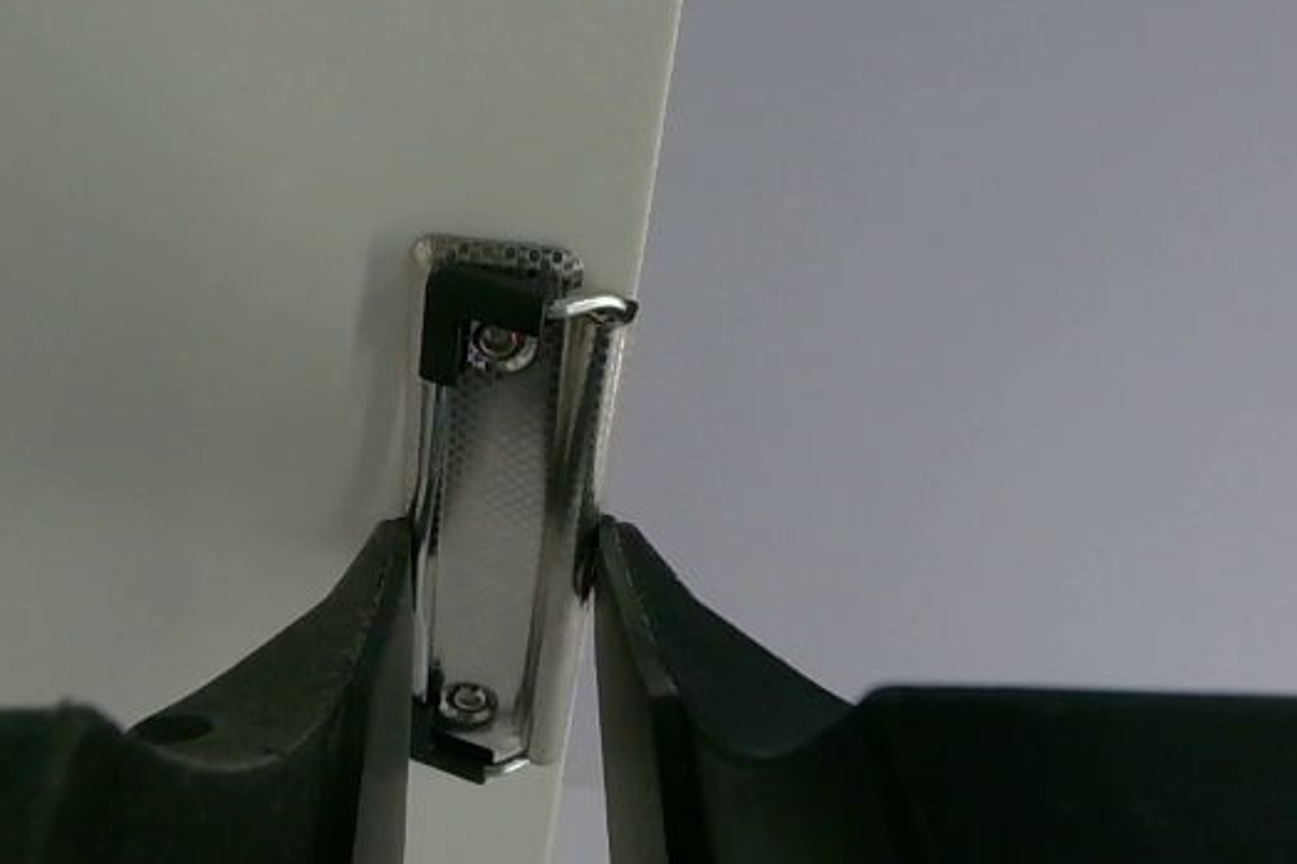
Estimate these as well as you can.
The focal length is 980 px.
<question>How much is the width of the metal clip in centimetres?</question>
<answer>2.8 cm</answer>
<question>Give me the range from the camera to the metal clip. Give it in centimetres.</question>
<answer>13.7 cm</answer>
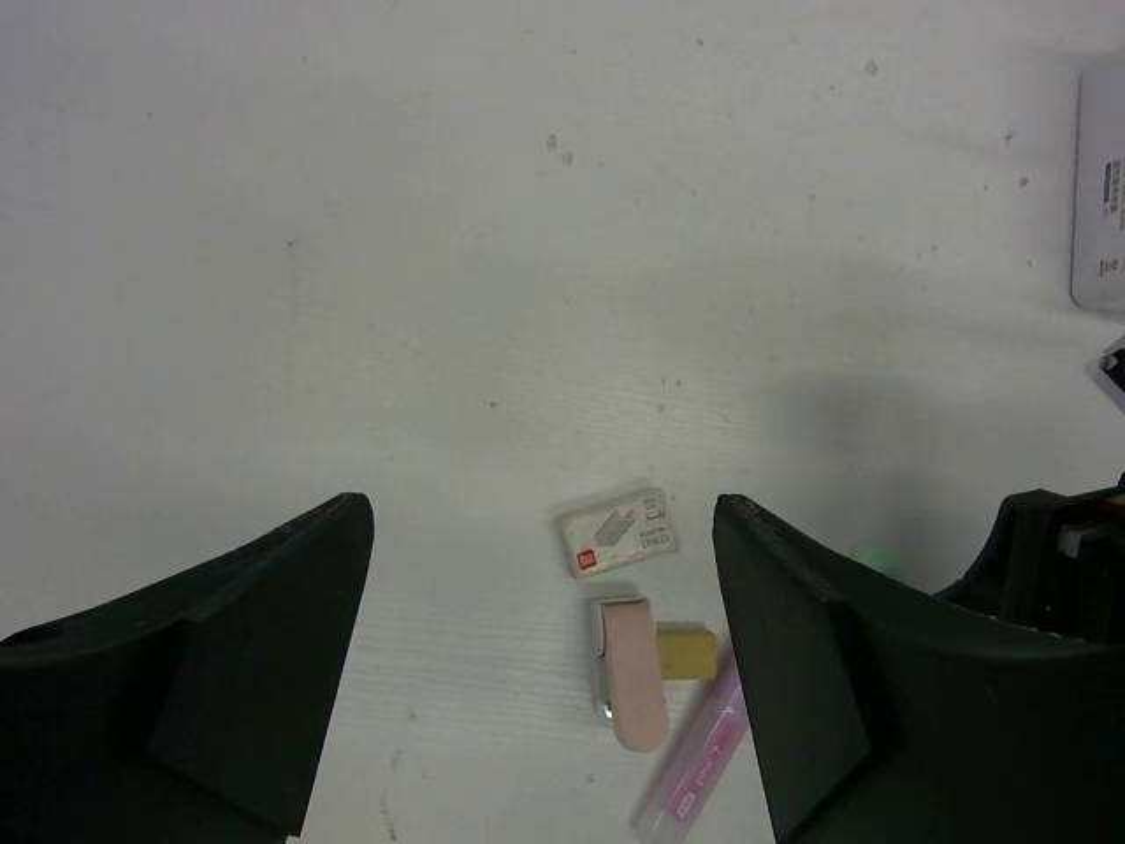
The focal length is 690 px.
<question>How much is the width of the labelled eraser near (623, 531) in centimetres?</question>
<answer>3.1 cm</answer>
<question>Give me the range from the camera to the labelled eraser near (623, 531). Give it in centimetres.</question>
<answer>32.8 cm</answer>
